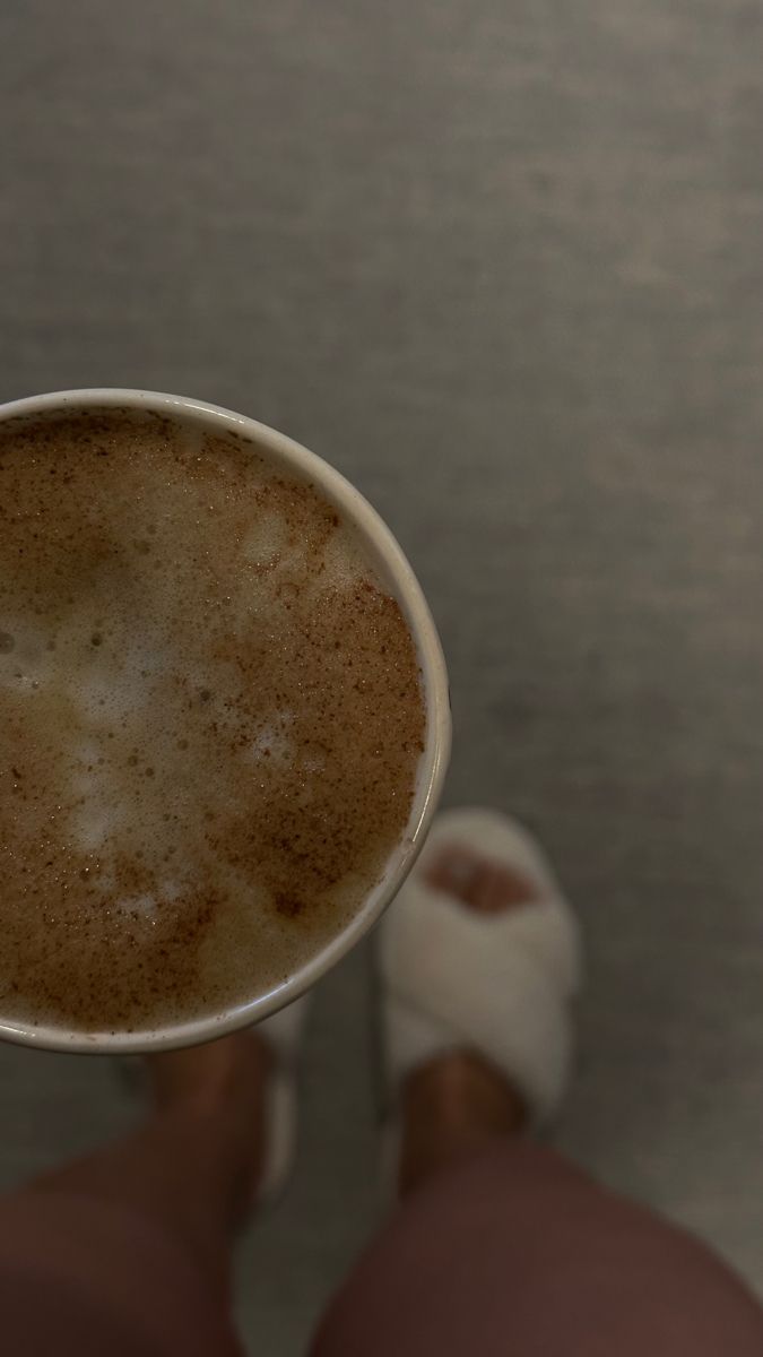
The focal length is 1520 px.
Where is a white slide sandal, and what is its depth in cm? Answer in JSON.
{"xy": [479, 970], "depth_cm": 91.3}
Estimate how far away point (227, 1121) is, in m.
0.876
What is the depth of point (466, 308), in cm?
92.0
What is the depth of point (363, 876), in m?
0.530
